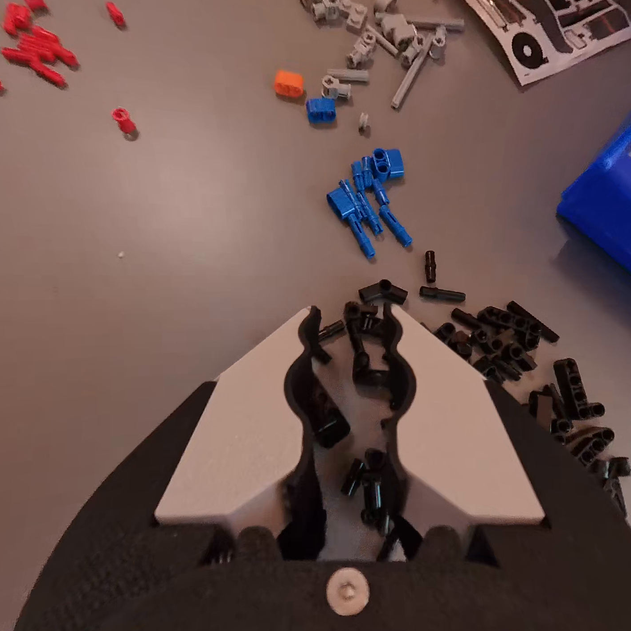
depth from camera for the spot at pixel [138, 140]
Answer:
199 mm.
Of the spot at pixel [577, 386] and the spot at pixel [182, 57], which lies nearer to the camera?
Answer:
The spot at pixel [577, 386].
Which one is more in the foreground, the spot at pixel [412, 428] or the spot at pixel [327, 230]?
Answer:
The spot at pixel [412, 428].
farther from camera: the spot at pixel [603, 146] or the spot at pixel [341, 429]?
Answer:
The spot at pixel [603, 146].
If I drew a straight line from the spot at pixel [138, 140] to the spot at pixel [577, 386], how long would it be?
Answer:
252 mm.
